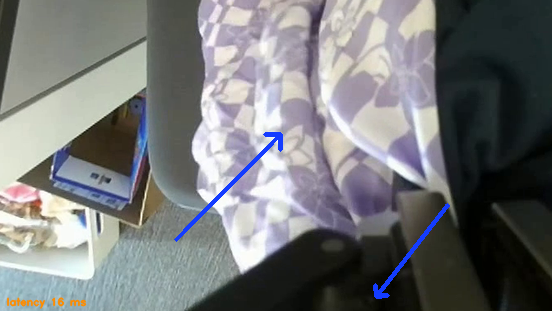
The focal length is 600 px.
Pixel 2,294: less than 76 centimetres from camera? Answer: No
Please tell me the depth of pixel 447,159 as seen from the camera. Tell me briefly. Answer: Maybe 13.7 centimetres.
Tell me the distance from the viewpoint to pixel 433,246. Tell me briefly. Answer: I'd estimate 11.0 centimetres.
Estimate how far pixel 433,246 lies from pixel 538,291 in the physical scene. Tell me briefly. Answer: Looks like 2.0 centimetres.
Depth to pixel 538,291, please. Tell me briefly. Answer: About 10.6 centimetres.
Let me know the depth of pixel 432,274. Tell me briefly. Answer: Looks like 10.1 centimetres.
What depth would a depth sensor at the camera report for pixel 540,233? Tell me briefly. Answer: It's about 11.5 centimetres away.
